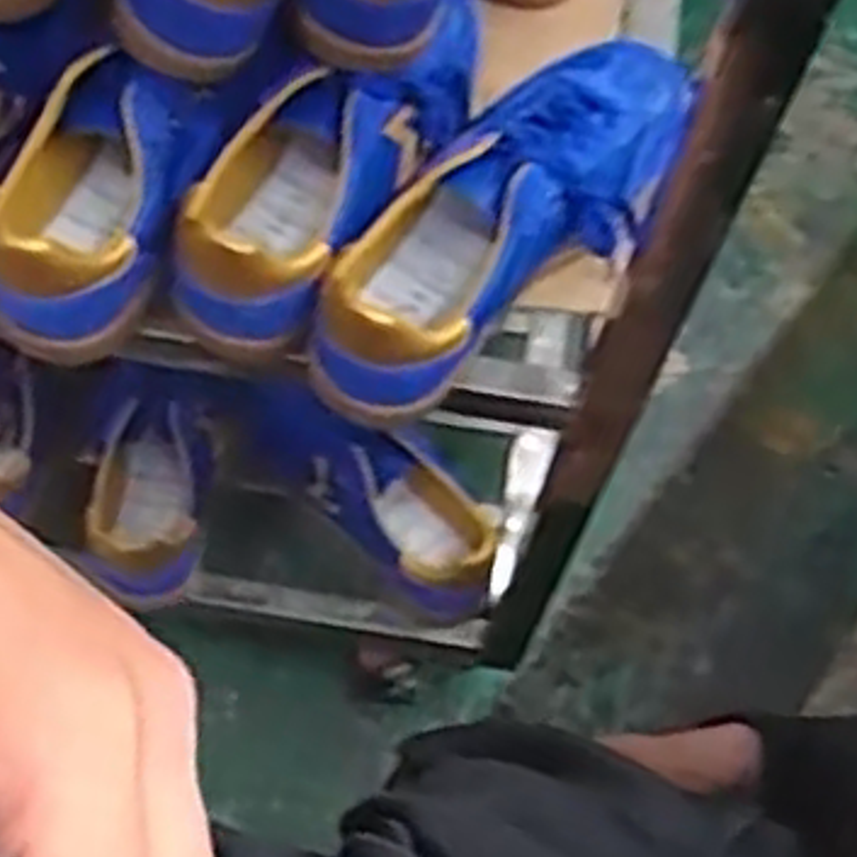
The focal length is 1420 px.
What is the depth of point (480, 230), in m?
0.674
